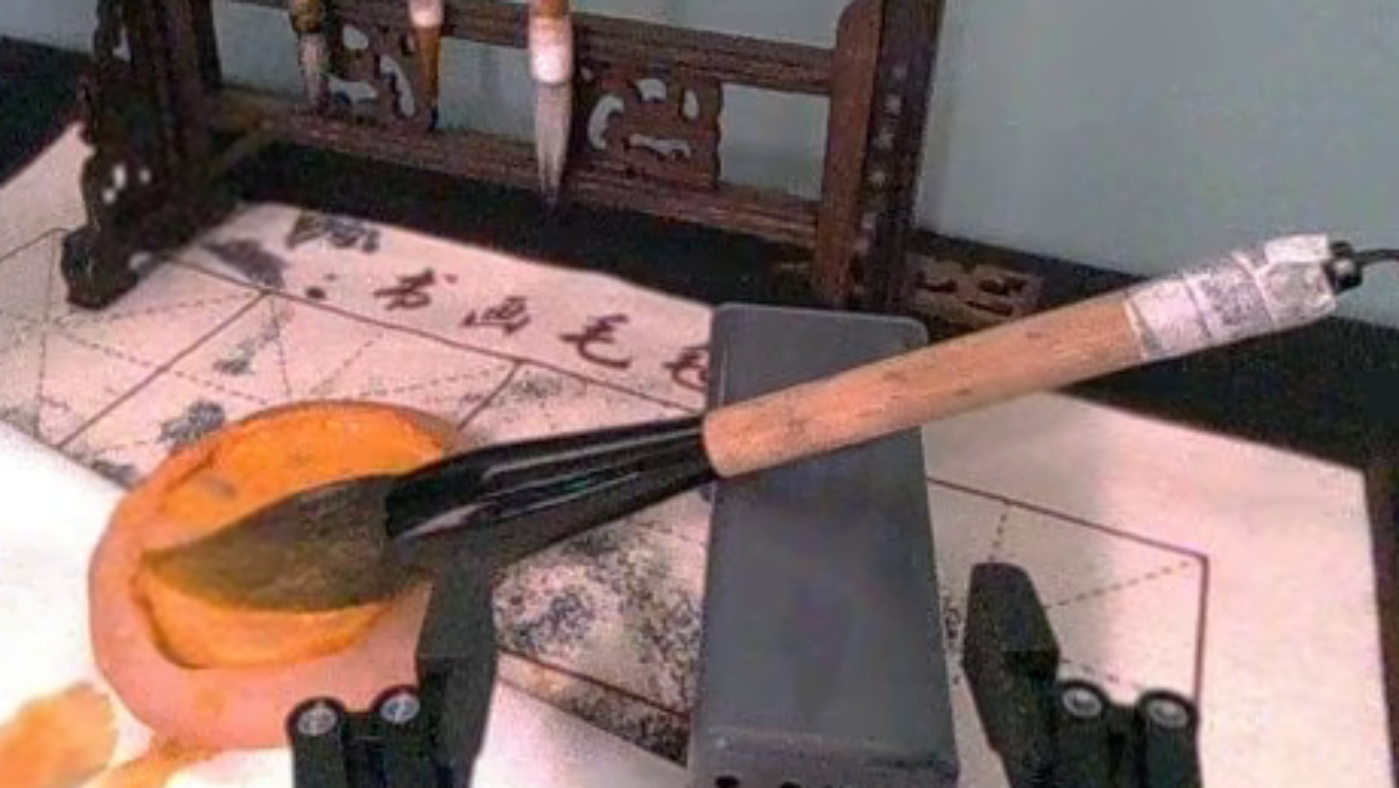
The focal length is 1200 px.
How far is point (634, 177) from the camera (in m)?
0.359
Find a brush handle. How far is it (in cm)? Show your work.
Location: (1269, 287)
Edges: (708, 448), (1331, 270)
Span in pixels = √((1331 - 708)² + (448 - 270)²) = 648 px
Physical span ≈ 11.1 cm
Depth = focal length × physical span / span in pixels = 1200 × 11.1 / 648 = 20.6 cm
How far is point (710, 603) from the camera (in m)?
0.217
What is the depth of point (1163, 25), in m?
0.397
